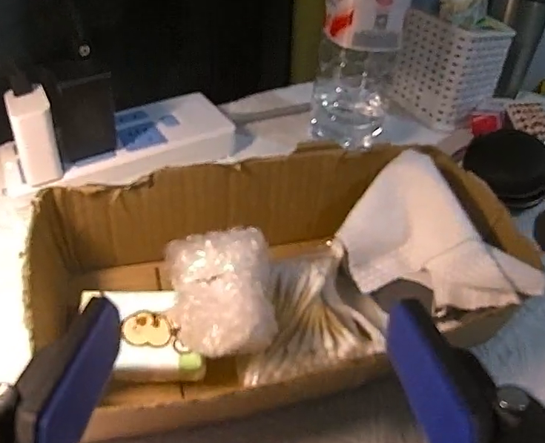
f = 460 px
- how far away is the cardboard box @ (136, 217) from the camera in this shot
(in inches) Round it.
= 10
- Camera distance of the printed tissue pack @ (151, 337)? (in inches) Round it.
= 8
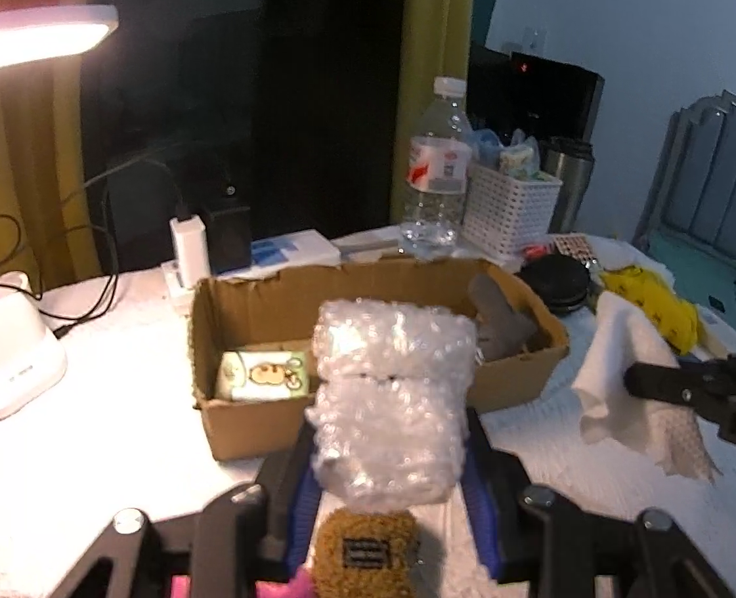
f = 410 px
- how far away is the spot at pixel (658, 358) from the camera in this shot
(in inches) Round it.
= 7
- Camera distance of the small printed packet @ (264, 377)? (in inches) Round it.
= 10
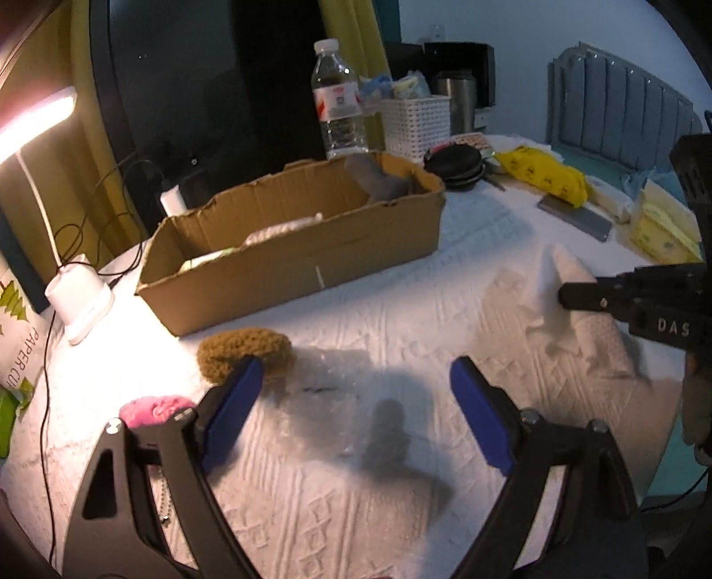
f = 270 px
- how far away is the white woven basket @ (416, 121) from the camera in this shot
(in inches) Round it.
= 14
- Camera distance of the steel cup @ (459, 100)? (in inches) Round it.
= 16
